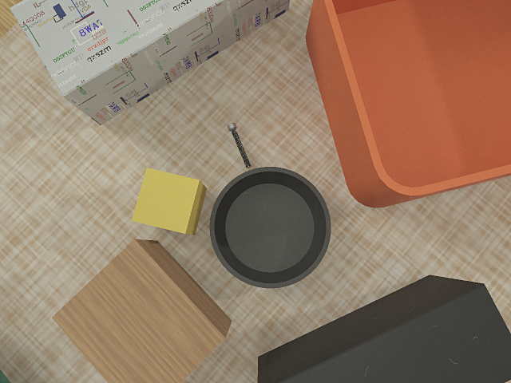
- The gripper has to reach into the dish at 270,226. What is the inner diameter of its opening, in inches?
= 2.8
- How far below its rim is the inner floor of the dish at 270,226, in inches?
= 0.5
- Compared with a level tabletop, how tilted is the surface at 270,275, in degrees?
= 61
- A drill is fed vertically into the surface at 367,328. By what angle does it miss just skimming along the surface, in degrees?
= 0
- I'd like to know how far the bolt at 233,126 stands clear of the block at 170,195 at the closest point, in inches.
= 1.2
